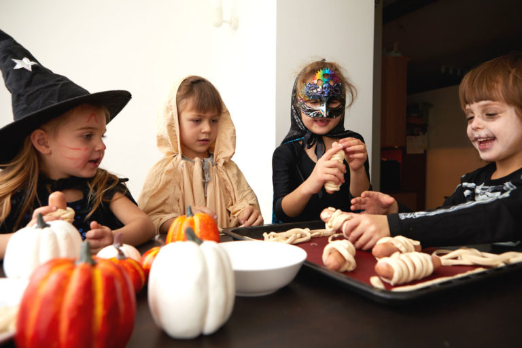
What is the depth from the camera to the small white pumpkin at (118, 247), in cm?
62.3
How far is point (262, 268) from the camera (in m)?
0.594
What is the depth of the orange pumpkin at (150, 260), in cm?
62.6
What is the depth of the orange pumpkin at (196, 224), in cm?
80.3
